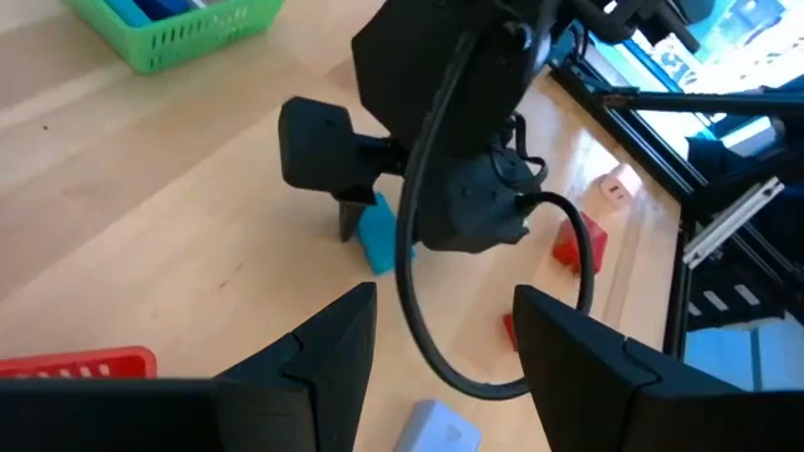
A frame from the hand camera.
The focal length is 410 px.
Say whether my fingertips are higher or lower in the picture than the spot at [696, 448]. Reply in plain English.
In the picture, the fingertips appear higher than the spot at [696, 448].
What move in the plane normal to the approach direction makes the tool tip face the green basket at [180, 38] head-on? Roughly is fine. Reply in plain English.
Translate 17 cm to the left and 9 cm up.
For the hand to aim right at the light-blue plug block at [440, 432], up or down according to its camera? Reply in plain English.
Looks like down.
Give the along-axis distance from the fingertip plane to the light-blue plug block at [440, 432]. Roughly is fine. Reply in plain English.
Estimated 11 cm.
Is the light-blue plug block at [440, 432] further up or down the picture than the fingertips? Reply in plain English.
The light-blue plug block at [440, 432] is further down in the picture.
